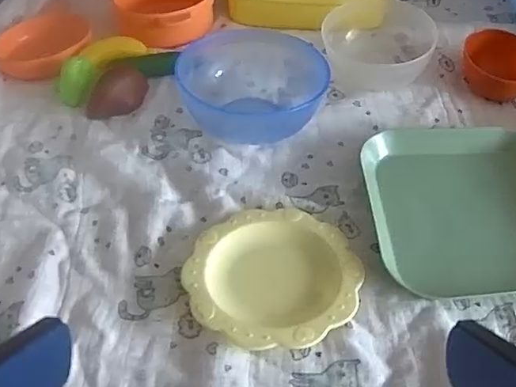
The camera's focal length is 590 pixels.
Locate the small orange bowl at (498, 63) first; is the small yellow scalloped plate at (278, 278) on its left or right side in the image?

left

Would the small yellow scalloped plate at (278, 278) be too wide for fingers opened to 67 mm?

Yes.

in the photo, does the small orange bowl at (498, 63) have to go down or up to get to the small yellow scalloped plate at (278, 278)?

down

